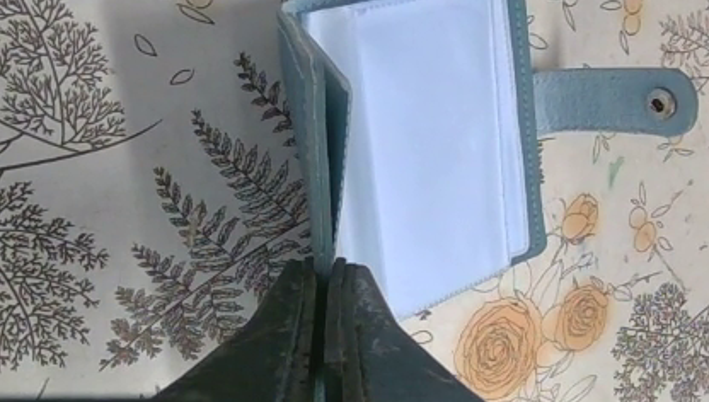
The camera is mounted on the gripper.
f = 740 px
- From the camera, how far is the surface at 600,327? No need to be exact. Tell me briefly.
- 29 centimeters.
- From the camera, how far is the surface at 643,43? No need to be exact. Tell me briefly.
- About 27 centimeters.
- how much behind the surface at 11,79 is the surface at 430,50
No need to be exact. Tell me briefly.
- 4 centimeters, approximately.
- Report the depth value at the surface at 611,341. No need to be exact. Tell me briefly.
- Close to 29 centimeters.
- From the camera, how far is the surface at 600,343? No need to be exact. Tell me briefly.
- Maybe 29 centimeters.
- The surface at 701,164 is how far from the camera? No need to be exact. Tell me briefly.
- Approximately 30 centimeters.
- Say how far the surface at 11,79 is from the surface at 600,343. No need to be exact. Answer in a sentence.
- It's about 23 centimeters.
